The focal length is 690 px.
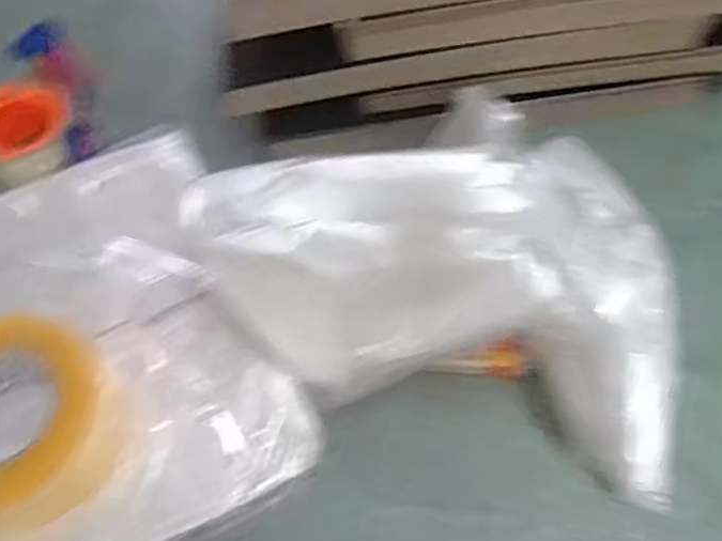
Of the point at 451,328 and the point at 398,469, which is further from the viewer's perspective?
the point at 398,469

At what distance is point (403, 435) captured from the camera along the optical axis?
1.553ft

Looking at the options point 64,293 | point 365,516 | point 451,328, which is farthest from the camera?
point 64,293

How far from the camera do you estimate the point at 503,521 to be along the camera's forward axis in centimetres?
45.3

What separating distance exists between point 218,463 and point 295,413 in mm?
60

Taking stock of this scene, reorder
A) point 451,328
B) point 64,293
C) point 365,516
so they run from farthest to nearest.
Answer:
point 64,293, point 365,516, point 451,328

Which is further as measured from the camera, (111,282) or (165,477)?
(111,282)

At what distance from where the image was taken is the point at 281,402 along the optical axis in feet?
1.609

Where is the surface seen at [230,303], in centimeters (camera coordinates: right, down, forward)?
(-9.1, 2.3, 48.9)

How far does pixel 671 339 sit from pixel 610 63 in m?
0.225

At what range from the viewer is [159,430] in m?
0.480

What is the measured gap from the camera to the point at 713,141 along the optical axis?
1.918 ft

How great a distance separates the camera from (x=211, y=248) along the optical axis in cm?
47.0

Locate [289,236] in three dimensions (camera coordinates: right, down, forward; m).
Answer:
(-0.045, -0.021, 0.442)

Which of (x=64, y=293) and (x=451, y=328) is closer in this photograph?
(x=451, y=328)

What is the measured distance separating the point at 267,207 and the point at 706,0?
358 millimetres

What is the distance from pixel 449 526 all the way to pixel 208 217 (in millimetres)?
260

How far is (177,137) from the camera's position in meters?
0.617

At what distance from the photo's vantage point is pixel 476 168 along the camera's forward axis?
1.469 feet

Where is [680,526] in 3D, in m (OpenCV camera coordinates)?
(0.203, 0.163, 0.432)

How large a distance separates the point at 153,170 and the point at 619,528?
1.453 ft

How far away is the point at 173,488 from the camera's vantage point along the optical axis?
46.8 centimetres

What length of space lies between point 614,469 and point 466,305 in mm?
152
